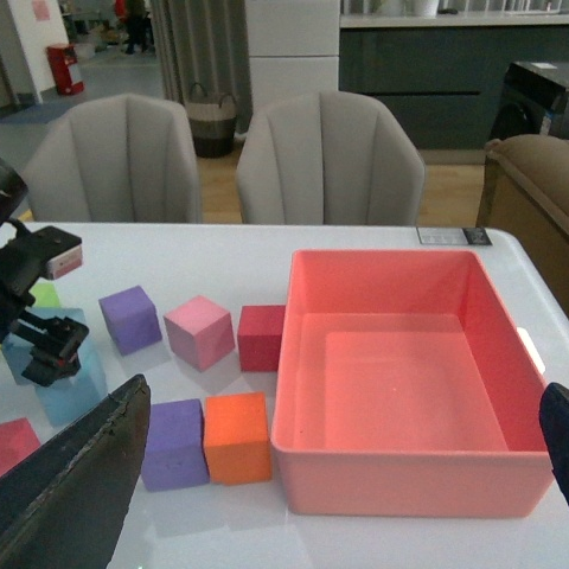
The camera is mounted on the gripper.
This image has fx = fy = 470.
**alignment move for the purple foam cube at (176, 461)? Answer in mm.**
left 128 mm; down 284 mm

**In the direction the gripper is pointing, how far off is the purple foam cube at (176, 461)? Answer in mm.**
roughly 219 mm

